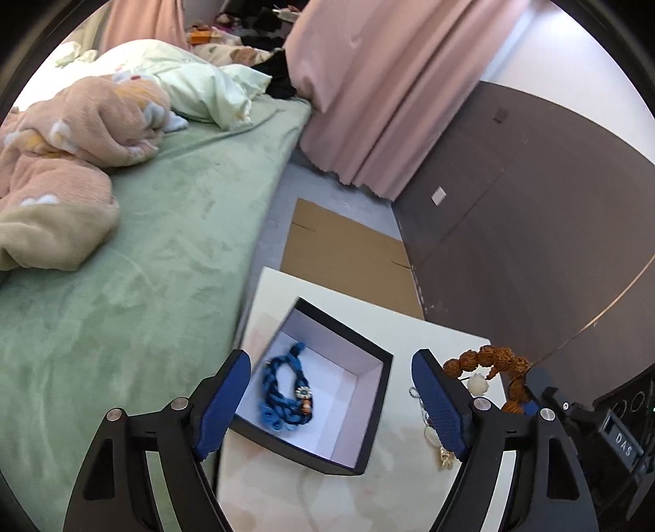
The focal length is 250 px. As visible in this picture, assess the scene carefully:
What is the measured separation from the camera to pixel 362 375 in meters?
0.25

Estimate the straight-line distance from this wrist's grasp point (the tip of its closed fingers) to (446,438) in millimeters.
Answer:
76

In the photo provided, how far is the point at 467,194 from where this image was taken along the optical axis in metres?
1.02

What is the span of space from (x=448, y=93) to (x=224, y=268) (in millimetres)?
1550

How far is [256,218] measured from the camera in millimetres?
358

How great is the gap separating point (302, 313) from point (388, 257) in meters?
1.13

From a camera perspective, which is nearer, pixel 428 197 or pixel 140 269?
pixel 140 269

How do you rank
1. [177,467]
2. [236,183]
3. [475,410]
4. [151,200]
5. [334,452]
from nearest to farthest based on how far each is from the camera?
1. [177,467]
2. [475,410]
3. [334,452]
4. [151,200]
5. [236,183]

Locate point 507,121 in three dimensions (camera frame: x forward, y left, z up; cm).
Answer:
(79.7, -86.7, 79.5)

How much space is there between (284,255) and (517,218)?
3.037ft

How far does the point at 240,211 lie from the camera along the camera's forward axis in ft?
1.14

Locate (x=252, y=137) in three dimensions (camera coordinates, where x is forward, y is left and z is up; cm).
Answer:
(53.2, 19.3, 36.8)

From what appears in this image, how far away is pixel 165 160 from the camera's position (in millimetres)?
331

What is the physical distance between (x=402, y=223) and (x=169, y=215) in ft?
4.76

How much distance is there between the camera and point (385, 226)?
1.49 m

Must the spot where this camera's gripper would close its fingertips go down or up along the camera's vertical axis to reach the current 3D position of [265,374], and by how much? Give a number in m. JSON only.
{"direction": "down", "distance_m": 0.044}

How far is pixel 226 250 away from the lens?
0.945 feet

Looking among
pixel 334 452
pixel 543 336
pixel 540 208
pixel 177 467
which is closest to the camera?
pixel 177 467

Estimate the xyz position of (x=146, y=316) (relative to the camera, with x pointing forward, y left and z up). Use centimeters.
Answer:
(18.8, 17.0, -2.9)

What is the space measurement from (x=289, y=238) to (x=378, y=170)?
2.769ft

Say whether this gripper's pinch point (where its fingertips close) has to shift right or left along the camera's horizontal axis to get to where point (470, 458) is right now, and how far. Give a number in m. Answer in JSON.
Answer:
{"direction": "right", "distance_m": 0.039}

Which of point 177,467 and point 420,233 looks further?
point 420,233

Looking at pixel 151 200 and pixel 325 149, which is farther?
pixel 325 149

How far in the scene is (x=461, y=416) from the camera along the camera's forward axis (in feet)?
0.22

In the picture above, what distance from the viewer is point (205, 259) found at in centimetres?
26.1

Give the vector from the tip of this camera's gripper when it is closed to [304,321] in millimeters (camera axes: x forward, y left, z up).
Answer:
(96, 23, 2)

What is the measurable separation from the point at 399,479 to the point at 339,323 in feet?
0.59
